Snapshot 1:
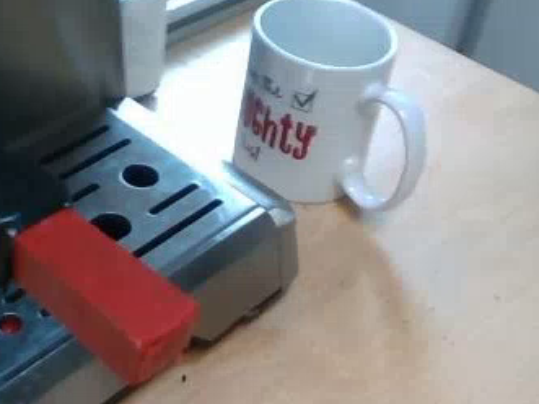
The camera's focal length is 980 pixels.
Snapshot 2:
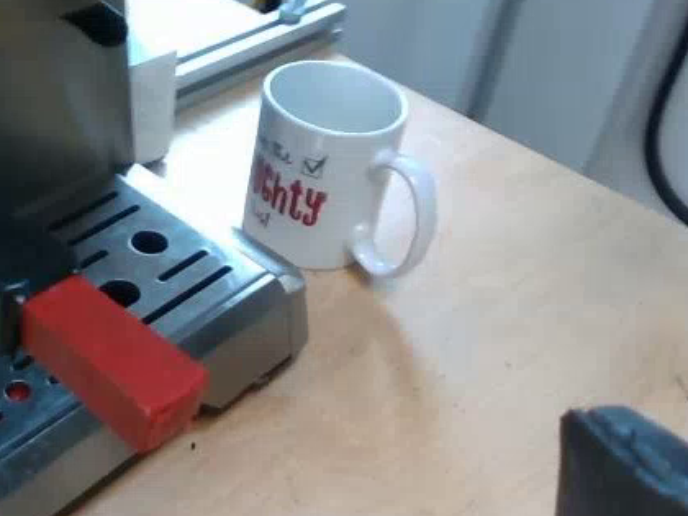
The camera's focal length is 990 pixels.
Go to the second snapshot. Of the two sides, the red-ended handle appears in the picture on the left.
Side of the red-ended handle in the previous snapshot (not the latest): left.
